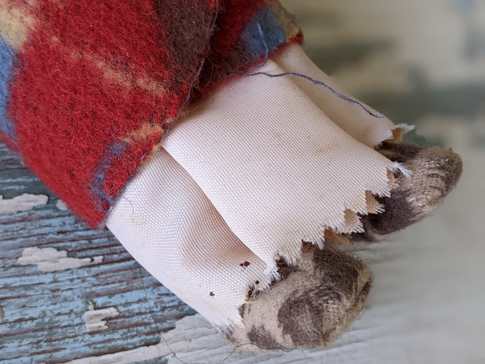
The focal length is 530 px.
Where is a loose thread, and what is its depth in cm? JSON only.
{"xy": [300, 76], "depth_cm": 10.6}
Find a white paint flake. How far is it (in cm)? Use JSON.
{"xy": [54, 259], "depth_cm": 11.8}
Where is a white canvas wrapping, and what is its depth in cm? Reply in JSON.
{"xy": [247, 188], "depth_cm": 9.5}
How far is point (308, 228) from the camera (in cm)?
9.2
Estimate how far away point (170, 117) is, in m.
0.096
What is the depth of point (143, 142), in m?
0.096
